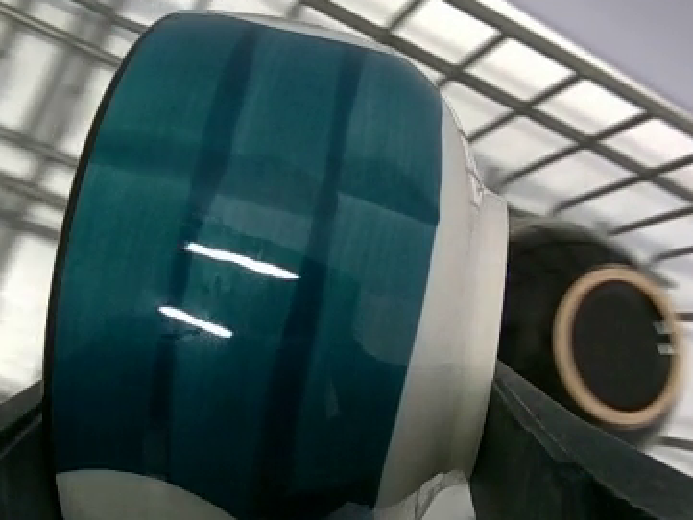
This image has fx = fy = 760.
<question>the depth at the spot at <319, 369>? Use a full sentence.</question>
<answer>The z-distance from the camera to the spot at <319, 369> is 0.101 metres.</answer>
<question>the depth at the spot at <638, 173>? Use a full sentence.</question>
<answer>The z-distance from the camera to the spot at <638, 173> is 0.295 metres.</answer>
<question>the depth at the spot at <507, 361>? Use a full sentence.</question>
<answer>The z-distance from the camera to the spot at <507, 361> is 0.262 metres.</answer>
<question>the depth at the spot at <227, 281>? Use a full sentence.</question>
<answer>The z-distance from the camera to the spot at <227, 281> is 0.099 metres.</answer>
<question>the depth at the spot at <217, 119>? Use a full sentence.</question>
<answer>The z-distance from the camera to the spot at <217, 119> is 0.105 metres.</answer>
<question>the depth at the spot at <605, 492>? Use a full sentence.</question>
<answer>The z-distance from the camera to the spot at <605, 492> is 0.080 metres.</answer>
